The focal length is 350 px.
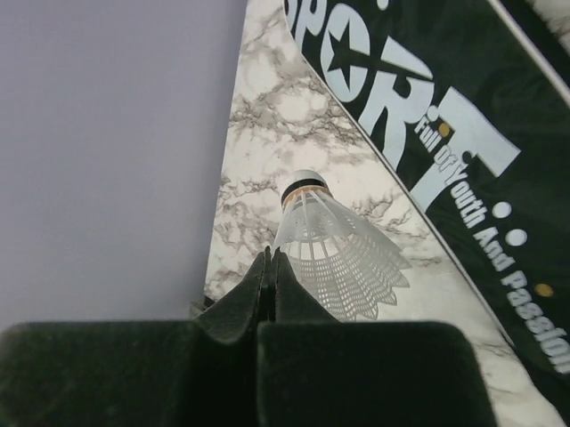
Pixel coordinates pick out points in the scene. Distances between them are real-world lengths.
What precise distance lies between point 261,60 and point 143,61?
0.672ft

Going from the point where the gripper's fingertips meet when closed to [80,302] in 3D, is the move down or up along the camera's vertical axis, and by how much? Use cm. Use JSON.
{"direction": "down", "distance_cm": 12.8}

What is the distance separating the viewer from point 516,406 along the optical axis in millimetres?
277

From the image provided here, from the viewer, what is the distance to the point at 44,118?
52.9cm

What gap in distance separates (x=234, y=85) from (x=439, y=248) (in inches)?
20.09

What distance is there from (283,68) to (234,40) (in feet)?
0.676

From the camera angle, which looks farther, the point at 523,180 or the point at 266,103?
the point at 266,103

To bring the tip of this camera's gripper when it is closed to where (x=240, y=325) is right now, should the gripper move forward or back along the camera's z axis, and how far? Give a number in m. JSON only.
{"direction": "back", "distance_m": 0.072}

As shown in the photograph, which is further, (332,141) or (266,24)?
(266,24)

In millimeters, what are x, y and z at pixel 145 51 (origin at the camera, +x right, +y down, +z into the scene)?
(-248, -287, 605)

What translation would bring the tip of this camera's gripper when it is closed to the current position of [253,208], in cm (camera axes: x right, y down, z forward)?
(-5.1, -3.1, 43.8)

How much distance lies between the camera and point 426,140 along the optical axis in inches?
12.64

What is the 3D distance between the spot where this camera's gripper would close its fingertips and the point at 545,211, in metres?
0.196

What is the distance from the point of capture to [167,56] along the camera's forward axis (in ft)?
2.059

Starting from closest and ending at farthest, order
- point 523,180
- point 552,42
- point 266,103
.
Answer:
point 552,42 < point 523,180 < point 266,103

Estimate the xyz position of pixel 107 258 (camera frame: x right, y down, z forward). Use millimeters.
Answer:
(-316, 76, 609)

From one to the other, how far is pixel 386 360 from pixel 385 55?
14.47 inches

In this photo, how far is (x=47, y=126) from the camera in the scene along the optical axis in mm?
533

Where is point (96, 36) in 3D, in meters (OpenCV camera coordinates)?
(-0.308, -0.288, 0.558)

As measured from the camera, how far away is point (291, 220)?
0.531 feet

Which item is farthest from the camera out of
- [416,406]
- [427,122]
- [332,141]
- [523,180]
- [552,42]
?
[332,141]

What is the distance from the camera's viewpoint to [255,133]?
0.606 metres

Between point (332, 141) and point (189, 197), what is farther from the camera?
point (189, 197)

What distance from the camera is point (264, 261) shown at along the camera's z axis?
5.31 inches

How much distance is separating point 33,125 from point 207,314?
592mm

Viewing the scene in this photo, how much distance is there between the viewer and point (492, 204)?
0.869 ft

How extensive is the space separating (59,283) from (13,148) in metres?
0.221
